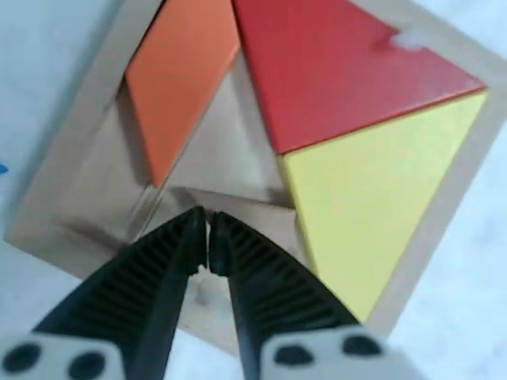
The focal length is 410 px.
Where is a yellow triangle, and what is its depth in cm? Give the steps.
Location: (364, 185)
Edge pixels: (311, 146), (425, 207)
Size in the image = √((425 − 311)² + (207 − 146)²) = 129 px
Real size ≈ 4.1 cm
Distance = focal length × real size ÷ size in the image = 410 × 4.1 ÷ 129 = 13.0 cm
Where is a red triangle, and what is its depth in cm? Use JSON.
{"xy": [329, 74], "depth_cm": 12.0}
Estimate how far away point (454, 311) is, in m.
0.140
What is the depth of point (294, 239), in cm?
12.9
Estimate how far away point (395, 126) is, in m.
0.124
